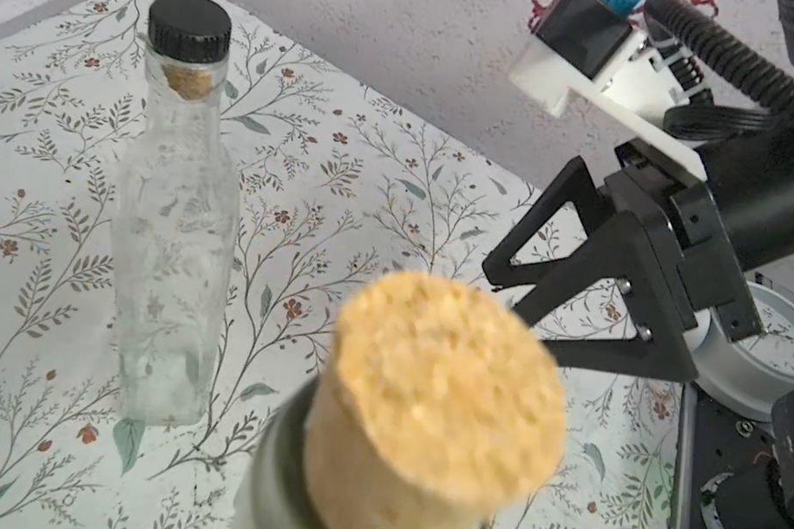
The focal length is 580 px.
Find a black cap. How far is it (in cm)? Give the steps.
Location: (187, 22)
Endpoints: (148, 28), (231, 28)
Size in the image = 231 - 148 = 83 px
Actual size ≈ 2.8 cm
Depth = focal length * actual size / size in the image = 580 * 2.8 / 83 = 19.6 cm
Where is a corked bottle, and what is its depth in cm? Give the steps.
Location: (176, 184)
Endpoints: (116, 203), (237, 216)
Size in the image = sqrt((237 - 116)^2 + (216 - 203)^2) = 122 px
Actual size ≈ 5.0 cm
Depth = focal length * actual size / size in the image = 580 * 5.0 / 122 = 23.8 cm
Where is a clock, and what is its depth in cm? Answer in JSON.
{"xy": [755, 368], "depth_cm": 49.2}
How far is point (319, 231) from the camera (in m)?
0.514
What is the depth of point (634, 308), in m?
0.233
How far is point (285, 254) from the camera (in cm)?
48.8
